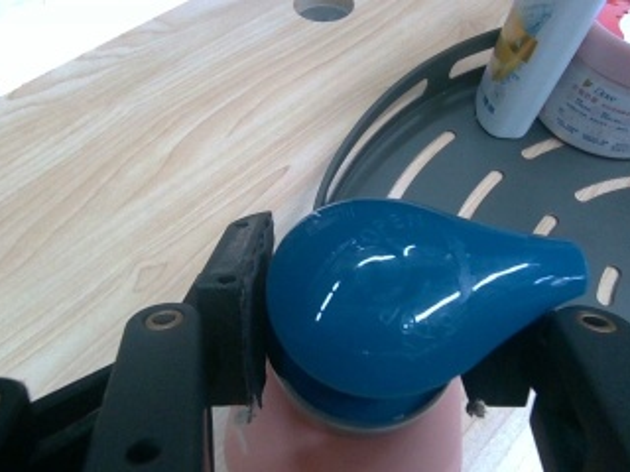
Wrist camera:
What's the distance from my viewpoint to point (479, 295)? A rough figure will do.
~7 centimetres

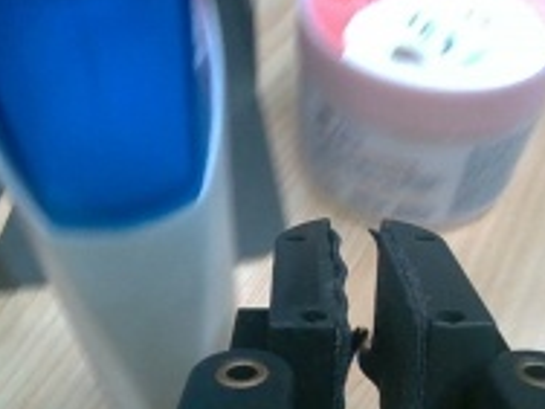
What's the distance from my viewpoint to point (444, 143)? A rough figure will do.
~21 centimetres

